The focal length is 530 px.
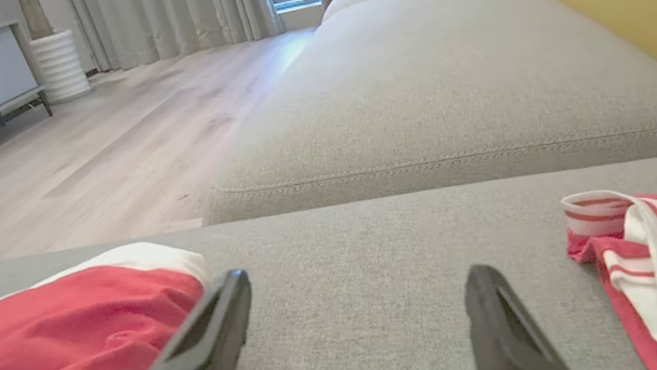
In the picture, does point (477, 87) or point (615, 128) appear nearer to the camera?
point (615, 128)

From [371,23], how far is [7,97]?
2235 millimetres

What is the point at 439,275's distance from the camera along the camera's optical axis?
10.71 inches

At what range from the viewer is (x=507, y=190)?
0.363m

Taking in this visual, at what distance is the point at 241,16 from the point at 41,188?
217.9cm

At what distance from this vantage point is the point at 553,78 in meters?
0.592

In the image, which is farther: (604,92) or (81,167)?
(81,167)

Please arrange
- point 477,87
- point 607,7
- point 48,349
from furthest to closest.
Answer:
point 607,7
point 477,87
point 48,349

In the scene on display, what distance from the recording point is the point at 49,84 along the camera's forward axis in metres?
3.126

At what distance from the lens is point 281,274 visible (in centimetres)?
30.9

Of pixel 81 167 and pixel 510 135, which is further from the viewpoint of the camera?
pixel 81 167

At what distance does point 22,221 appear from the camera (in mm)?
1618

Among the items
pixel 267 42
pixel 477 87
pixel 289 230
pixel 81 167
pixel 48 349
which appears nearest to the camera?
pixel 48 349

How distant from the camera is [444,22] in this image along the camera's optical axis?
0.937 metres

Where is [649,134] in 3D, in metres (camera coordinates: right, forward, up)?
(0.303, 0.494, 0.048)

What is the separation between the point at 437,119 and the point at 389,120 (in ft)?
0.179

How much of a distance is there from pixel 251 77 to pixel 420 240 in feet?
8.061

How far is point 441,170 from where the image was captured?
527 mm

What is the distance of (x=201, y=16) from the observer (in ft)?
12.221

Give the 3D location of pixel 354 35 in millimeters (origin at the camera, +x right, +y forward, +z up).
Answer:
(50, 1036, 280)

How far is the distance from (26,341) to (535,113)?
1.571ft

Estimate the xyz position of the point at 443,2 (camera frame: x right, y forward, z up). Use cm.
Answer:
(23.6, 112.5, 37.1)

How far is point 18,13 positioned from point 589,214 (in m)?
3.659
